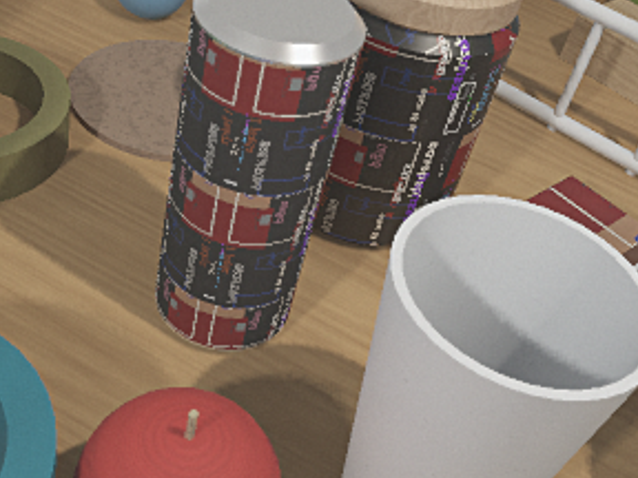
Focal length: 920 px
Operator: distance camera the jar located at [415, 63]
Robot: roughly 339 millimeters
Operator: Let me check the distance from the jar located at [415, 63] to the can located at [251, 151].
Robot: roughly 90 millimeters
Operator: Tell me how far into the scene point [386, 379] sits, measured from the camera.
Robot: roughly 247 millimeters
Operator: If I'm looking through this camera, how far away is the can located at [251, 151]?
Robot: roughly 280 millimeters
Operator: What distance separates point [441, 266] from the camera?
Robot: roughly 277 millimeters
